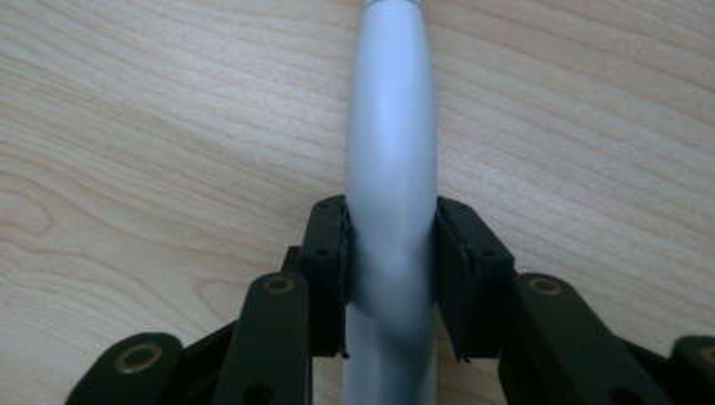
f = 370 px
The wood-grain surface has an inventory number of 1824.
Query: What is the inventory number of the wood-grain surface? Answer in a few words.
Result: 1824
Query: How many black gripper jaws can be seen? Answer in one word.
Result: Two
Query: distance the spot @ column 392, row 152 and the spot at pixel column 24, row 346
I need it in m.
Result: Around 0.136 m
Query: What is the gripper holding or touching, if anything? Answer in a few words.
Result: A smooth, pale bluish tapered rod
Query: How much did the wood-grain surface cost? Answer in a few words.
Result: Can't tell from the photo
